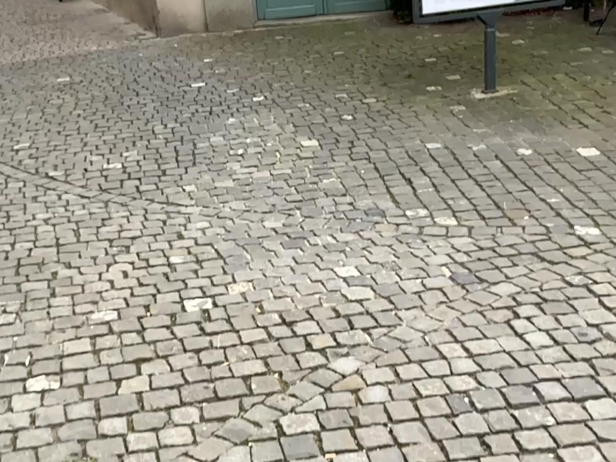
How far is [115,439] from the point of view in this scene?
276 cm

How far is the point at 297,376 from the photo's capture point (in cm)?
309

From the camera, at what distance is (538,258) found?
3972mm

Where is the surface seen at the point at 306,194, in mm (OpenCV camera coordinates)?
(-9, -185, 4894)

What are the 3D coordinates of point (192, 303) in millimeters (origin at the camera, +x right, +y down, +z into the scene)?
(-438, 276, 3645)

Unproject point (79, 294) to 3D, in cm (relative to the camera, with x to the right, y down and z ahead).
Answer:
(-90, 25, 376)

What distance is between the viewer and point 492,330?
11.0ft

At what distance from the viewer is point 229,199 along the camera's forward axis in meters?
4.88

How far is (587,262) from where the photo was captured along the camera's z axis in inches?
154

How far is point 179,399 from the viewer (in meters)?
2.97

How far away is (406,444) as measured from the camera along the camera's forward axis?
106 inches

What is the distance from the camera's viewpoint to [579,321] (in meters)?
3.39
